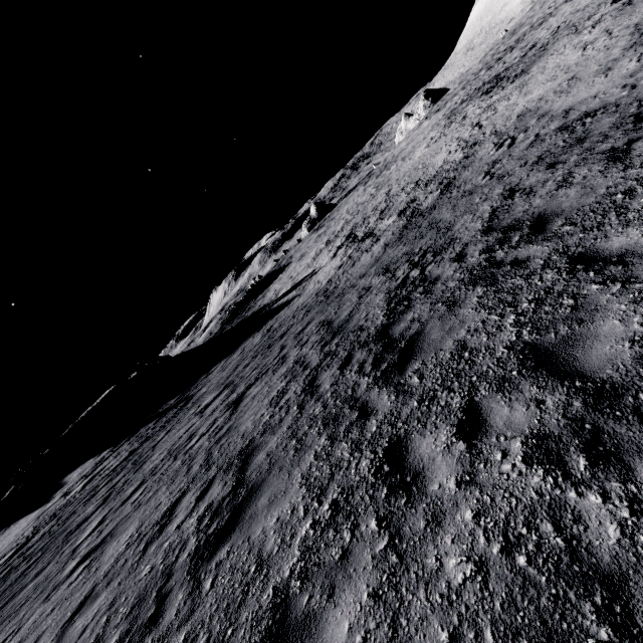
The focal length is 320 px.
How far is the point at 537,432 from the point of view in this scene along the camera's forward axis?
10.3ft

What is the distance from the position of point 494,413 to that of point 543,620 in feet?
6.22

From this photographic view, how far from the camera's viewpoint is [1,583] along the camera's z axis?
37.2ft

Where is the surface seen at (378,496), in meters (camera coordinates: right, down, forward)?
(0.66, 2.05, 3.77)

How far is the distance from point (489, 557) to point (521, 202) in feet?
28.9

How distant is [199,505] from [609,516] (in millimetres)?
6622

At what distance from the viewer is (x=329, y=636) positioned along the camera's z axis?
2.85 metres

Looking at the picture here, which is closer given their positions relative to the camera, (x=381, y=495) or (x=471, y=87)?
(x=381, y=495)

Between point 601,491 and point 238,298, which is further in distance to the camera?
point 238,298

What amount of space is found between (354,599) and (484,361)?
3215 mm

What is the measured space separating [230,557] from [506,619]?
12.3 ft

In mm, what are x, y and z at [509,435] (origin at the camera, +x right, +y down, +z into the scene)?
(1940, 1174, 3311)

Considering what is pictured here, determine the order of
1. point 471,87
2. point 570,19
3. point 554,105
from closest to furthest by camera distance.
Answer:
1. point 554,105
2. point 570,19
3. point 471,87

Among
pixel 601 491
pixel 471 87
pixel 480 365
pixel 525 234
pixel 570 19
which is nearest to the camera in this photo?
pixel 601 491

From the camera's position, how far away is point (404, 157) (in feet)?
156

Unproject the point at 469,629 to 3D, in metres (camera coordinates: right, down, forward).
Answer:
(1.05, 2.18, 2.27)

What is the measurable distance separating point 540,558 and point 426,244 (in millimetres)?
10492

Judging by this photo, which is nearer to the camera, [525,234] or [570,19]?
[525,234]

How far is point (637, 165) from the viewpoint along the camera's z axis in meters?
6.08

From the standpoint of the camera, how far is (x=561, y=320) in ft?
13.7

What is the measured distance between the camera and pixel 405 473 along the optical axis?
149 inches

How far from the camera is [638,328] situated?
3361 millimetres

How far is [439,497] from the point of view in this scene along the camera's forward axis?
3.25 meters
